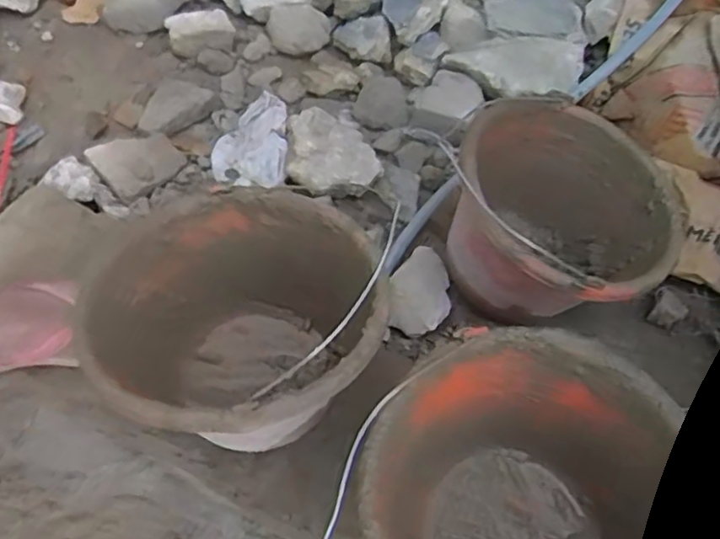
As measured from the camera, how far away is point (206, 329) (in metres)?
0.660

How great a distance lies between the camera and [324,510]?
573 mm

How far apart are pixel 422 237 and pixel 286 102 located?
29.5cm

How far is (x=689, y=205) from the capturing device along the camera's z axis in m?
0.764

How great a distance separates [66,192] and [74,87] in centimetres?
24.1

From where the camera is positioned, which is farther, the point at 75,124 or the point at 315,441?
the point at 75,124

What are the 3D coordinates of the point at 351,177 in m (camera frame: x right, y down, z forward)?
(-0.011, -0.118, 0.816)

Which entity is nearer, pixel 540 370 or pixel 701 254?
pixel 540 370

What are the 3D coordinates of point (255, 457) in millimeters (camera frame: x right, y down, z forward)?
(-99, 178, 604)

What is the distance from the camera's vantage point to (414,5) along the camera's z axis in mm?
926

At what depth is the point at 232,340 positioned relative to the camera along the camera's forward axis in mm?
662

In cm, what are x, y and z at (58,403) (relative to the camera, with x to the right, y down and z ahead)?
(-30.3, 13.5, 64.4)

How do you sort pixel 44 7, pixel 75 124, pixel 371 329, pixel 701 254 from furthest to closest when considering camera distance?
pixel 44 7 > pixel 75 124 > pixel 701 254 > pixel 371 329

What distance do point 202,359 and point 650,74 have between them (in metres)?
0.710

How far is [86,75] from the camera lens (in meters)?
0.964

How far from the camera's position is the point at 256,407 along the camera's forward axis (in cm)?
45.4

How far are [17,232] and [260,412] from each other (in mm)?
473

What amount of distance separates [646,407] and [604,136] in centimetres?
34.3

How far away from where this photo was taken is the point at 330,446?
1.996ft

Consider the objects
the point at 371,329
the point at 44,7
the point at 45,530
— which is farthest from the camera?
the point at 44,7

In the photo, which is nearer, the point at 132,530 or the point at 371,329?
the point at 371,329

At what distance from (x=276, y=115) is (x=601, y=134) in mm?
423

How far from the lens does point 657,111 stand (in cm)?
85.3
